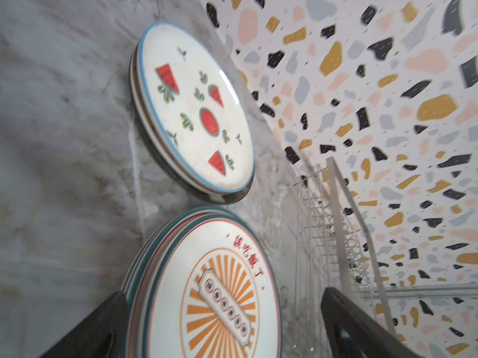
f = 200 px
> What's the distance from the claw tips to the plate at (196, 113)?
7.9 inches
